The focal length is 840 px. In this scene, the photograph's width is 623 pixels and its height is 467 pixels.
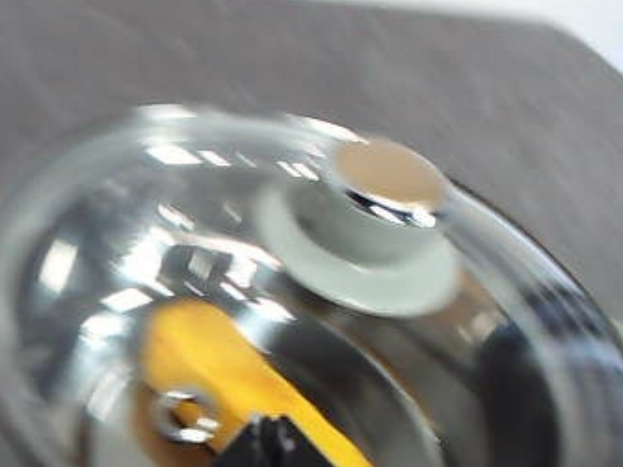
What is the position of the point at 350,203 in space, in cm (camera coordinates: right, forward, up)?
(1.1, 24.8, 0.9)

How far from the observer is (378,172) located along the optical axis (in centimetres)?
26.3

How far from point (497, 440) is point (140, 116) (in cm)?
19.8

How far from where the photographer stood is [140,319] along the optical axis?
327 mm

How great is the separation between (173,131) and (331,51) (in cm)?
46.9

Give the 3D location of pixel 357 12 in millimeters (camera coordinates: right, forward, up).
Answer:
(48, 902, 232)

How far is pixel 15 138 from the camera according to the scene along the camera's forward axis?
535mm

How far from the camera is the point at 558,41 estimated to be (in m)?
1.051

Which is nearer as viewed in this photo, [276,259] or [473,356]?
[276,259]

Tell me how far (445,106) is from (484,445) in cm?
48.5

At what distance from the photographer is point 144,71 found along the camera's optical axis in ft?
2.143

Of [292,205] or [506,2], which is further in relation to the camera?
[506,2]

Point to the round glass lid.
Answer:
(294, 365)

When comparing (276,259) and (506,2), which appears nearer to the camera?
(276,259)

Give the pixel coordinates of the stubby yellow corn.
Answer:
(259,406)

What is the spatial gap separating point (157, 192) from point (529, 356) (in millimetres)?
168

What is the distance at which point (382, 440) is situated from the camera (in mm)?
365

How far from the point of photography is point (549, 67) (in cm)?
96.8

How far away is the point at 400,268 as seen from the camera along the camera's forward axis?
0.842 feet
